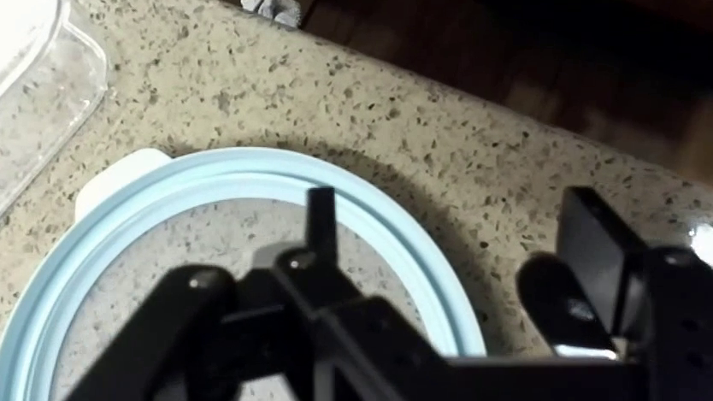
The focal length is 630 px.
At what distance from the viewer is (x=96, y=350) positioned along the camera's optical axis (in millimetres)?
251

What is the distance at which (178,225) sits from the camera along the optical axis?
259mm

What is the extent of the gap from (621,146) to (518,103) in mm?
193

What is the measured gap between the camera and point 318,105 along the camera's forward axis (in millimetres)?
264

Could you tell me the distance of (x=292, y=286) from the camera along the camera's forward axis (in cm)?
11.6

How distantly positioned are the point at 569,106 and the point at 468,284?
0.99 m

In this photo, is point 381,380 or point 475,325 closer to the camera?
point 381,380

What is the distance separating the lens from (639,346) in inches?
4.25

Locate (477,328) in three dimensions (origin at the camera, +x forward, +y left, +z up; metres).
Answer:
(0.221, -0.042, -0.044)

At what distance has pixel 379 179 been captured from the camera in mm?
252

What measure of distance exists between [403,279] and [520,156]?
0.07 m

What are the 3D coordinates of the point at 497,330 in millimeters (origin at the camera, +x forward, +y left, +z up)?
(231, -51, -47)

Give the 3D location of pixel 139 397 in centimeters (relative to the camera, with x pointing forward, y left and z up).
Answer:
(8.8, 3.0, -2.7)

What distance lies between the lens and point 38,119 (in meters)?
0.28

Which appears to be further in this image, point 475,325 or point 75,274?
point 75,274

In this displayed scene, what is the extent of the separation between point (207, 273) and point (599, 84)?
1153mm

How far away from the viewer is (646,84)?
44.49 inches

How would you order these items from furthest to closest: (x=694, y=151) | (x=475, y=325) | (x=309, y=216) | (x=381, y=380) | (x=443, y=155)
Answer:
(x=694, y=151) → (x=443, y=155) → (x=475, y=325) → (x=309, y=216) → (x=381, y=380)

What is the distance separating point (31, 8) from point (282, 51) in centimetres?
13.5

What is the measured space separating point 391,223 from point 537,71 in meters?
1.02

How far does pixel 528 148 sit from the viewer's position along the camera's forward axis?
24.5cm

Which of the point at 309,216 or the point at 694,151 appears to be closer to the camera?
the point at 309,216

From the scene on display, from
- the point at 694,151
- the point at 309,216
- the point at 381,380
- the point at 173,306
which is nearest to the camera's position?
the point at 381,380
